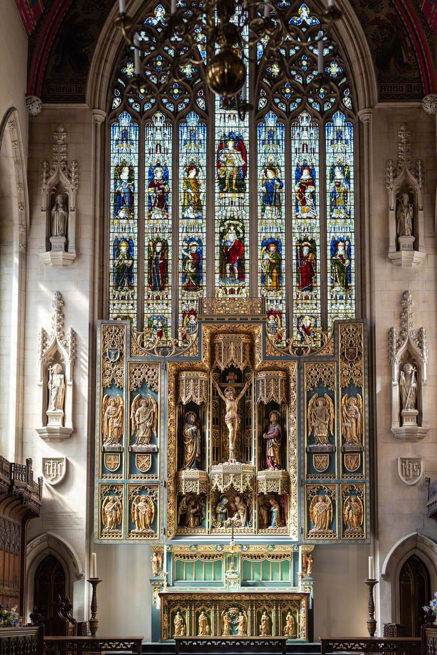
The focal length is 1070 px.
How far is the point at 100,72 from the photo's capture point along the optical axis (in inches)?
1001

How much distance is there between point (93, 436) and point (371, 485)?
20.5 feet

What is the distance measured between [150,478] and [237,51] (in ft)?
38.9

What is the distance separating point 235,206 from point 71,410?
6.33 m

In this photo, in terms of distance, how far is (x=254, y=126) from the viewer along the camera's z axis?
2595 centimetres

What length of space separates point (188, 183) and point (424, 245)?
5.85 m

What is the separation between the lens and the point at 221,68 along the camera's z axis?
1159 centimetres

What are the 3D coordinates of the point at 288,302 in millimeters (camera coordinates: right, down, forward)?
(1651, -595, 25062)

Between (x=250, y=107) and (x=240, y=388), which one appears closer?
(x=250, y=107)

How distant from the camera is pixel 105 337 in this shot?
2406 centimetres

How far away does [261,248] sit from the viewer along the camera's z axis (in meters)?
25.4

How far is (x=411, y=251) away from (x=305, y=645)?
29.1 ft

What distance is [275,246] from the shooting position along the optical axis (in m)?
25.4

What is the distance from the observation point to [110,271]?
25328 millimetres

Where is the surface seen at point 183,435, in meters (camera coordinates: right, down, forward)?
(-0.78, 2.42, 24.00)

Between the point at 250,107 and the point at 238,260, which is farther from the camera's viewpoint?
the point at 238,260

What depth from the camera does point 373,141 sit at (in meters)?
24.8

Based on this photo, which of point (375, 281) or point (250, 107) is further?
point (375, 281)

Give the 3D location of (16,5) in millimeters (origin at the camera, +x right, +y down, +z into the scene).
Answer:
(-4468, -7099, 23578)

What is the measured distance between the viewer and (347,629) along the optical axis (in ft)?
76.8

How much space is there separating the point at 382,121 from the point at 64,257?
8.04 m
